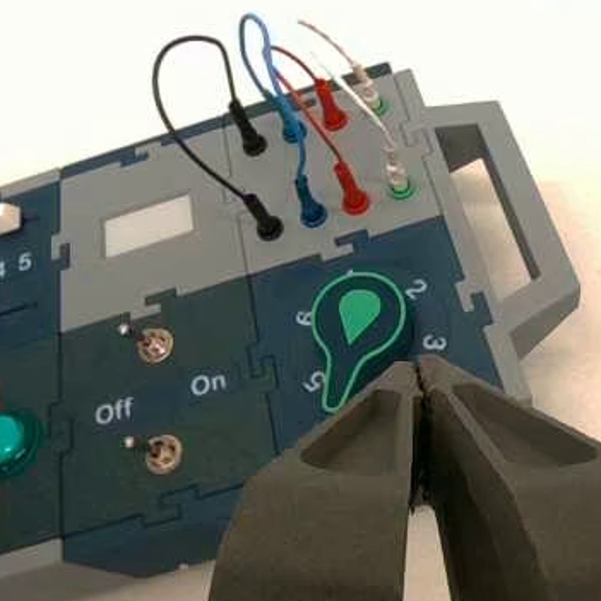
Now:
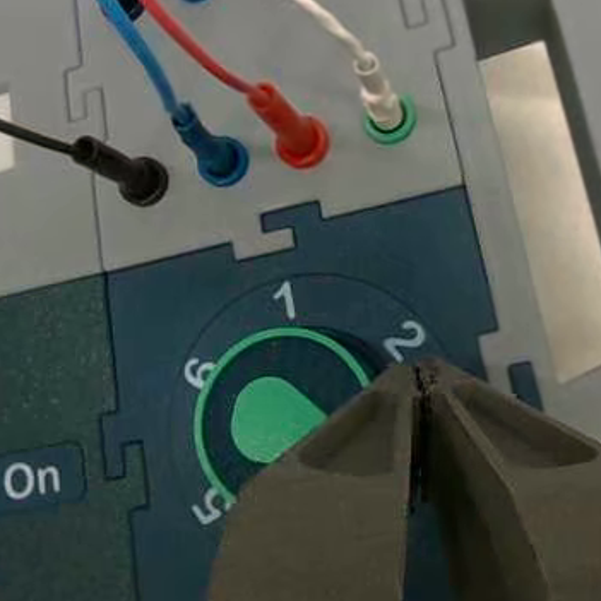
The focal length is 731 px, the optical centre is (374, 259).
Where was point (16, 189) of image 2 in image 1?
[194, 240]
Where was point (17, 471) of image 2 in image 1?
[199, 380]
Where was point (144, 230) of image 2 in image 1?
[270, 252]
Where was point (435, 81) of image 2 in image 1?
[423, 169]
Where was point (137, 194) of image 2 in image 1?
[267, 232]
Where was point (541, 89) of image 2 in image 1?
[489, 200]
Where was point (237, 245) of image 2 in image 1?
[322, 255]
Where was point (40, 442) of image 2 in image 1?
[212, 364]
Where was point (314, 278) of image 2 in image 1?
[365, 266]
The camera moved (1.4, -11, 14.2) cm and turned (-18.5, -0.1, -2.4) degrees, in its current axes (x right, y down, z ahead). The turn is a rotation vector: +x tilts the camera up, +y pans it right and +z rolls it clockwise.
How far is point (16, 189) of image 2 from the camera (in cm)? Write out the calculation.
In image 1: (194, 240)
Lens distortion: small
With the camera's turn undone = (194, 240) rotated by (18.5, 0.1, 2.4) degrees = (190, -15)
Shift in y = -15 - 189 = -204 px
Pixels from centre = -15 - 259 = -274 px
Depth = (focal length * move down - pixels from centre * move ahead) / shift = (731 * (-11) - (-274) * 14.2) / (-204) = (-8041 - (-3890.8)) / (-204) = -4150.2 / (-204) = 20.3 cm
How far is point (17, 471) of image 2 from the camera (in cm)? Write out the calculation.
In image 1: (199, 380)
Lens distortion: small
With the camera's turn undone = (199, 380) rotated by (18.5, 0.1, 2.4) degrees = (200, 134)
Shift in y = 134 - 471 = -337 px
Pixels from centre = 134 - 259 = -125 px
Depth = (focal length * move down - pixels from centre * move ahead) / shift = (731 * (-11) - (-125) * 14.2) / (-337) = (-8041 - (-1775)) / (-337) = -6266 / (-337) = 18.6 cm
